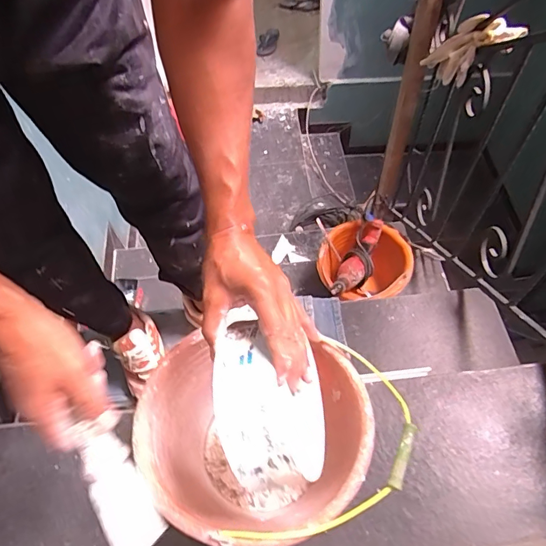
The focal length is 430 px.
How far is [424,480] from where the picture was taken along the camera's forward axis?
2.164ft

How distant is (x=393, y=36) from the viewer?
3.857 feet

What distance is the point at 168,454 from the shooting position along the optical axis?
571mm

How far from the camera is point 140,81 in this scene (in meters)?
0.531

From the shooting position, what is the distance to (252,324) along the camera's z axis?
458 millimetres

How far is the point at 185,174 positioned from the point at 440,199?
800 millimetres

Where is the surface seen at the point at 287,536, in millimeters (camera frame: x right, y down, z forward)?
(16, 284, 460)

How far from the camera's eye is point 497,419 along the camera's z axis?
0.698m

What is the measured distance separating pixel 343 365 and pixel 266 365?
18.8cm

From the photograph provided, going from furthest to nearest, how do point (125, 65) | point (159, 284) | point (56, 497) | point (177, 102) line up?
point (159, 284)
point (56, 497)
point (125, 65)
point (177, 102)

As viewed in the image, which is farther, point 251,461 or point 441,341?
point 441,341

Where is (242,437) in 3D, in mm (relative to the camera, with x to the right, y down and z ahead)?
(-28, 151, 392)

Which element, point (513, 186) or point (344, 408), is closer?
point (344, 408)

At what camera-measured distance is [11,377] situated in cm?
36.2

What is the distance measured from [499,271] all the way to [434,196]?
0.385 meters

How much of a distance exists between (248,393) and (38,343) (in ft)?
0.608

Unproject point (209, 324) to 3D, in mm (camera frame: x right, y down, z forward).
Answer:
(-63, 52, 433)

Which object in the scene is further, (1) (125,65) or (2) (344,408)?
(2) (344,408)

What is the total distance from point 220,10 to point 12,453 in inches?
28.81

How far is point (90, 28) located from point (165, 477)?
0.515 meters

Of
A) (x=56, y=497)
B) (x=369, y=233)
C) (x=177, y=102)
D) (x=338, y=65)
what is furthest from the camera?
(x=338, y=65)

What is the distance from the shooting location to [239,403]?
398mm

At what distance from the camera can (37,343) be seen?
368 millimetres
